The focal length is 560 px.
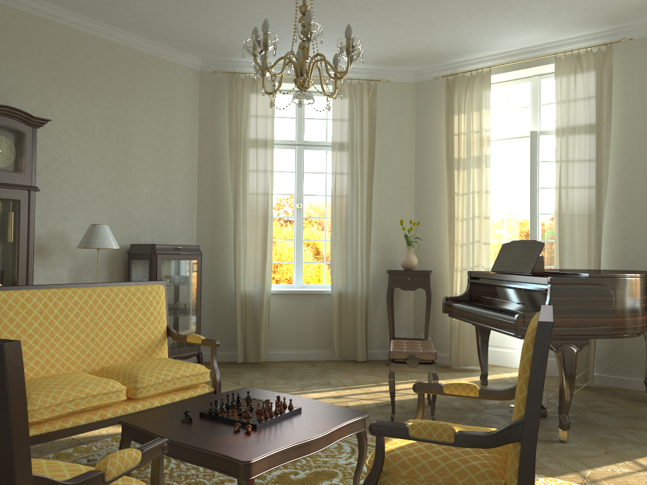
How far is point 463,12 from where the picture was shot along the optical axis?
5.31 m

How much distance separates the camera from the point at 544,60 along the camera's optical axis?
614 centimetres

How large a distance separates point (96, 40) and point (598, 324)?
5295 mm

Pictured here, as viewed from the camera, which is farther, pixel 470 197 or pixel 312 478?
pixel 470 197

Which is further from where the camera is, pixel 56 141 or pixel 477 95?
pixel 477 95

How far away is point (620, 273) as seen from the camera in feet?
13.2

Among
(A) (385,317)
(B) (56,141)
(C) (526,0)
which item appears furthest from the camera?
(A) (385,317)

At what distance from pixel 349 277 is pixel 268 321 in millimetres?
1103

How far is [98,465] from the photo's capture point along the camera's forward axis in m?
1.53

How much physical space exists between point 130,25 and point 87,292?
3.31m

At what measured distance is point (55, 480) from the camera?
1378 mm

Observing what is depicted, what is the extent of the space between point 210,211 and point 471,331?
3.38m

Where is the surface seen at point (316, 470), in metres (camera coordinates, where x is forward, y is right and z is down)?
(3.33, -0.04, 1.36)

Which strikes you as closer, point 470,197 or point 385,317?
point 470,197

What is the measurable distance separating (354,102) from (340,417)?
188 inches

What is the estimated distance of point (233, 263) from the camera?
6.76 meters

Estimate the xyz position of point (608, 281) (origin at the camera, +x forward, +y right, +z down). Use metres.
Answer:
(3.94, 2.00, 0.28)

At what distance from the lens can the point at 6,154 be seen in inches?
179

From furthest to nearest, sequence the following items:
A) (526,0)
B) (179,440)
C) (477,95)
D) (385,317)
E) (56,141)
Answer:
(385,317) > (477,95) > (56,141) > (526,0) > (179,440)

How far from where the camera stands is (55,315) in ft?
11.2

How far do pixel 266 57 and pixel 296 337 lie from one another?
448 centimetres

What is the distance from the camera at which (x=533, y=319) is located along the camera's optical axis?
2156 mm

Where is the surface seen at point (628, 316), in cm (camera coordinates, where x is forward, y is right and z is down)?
(398, 217, 53)
